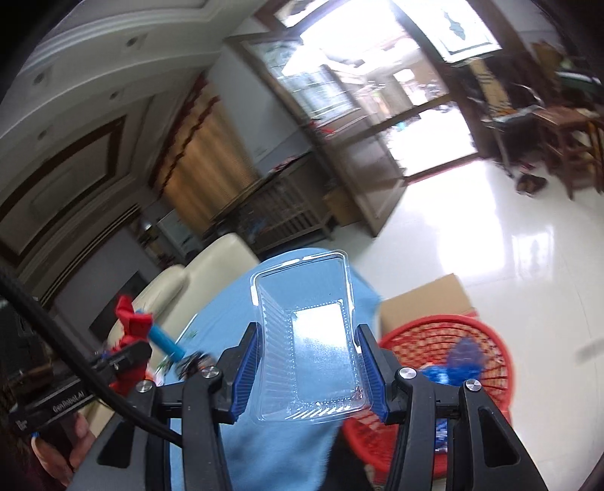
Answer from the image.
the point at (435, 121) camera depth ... 1.82 metres
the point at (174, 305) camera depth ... 0.92 metres
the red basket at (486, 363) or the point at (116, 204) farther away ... The point at (116, 204)
